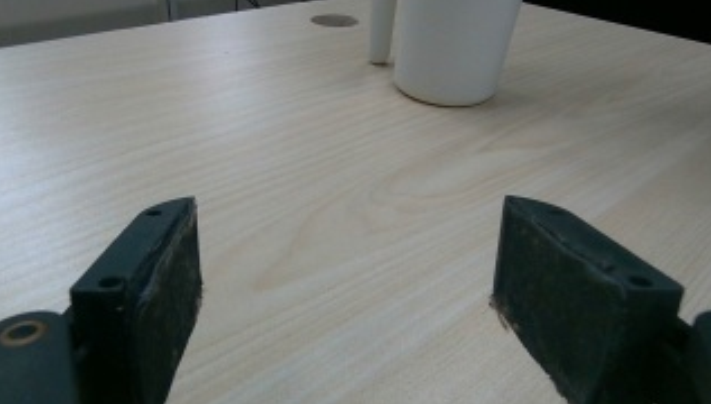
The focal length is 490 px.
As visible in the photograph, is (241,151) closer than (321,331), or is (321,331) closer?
(321,331)

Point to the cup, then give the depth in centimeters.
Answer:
[456,19], 28.5 centimeters

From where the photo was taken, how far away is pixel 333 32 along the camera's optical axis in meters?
0.453

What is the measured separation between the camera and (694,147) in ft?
0.989

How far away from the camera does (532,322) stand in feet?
0.295

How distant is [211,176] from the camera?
0.233 meters

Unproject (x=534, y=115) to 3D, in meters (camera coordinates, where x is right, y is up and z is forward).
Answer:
(0.114, 0.055, 0.322)

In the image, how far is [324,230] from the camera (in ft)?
0.675

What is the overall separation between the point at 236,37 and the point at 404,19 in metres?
0.180

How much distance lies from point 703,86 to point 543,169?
0.699ft

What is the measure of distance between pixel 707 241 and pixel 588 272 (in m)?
0.191

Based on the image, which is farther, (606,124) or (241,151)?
(606,124)

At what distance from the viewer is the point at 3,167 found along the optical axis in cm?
22.2

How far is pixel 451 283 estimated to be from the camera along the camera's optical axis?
0.186 metres

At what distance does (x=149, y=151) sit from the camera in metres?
0.246

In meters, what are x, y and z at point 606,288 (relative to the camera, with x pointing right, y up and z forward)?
(0.034, -0.012, 0.070)

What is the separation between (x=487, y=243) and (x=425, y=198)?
0.038m

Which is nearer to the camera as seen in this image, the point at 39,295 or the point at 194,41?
the point at 39,295
